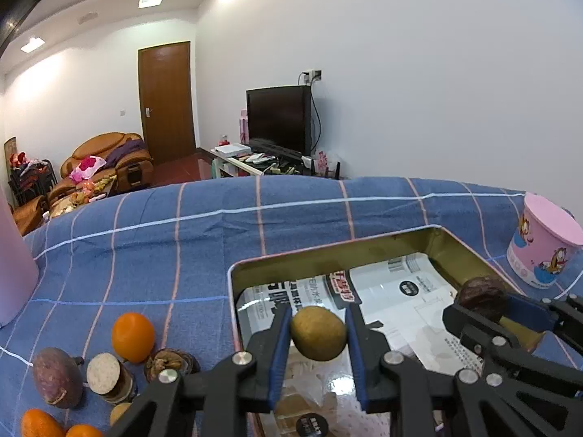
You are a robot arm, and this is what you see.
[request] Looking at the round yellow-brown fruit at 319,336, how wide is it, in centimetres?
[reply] 2.6 centimetres, roughly.
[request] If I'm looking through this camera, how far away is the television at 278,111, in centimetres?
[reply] It's about 145.5 centimetres away.
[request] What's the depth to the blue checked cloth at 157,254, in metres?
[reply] Around 0.219 metres.
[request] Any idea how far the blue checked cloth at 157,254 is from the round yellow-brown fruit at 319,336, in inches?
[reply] Around 8.2 inches.
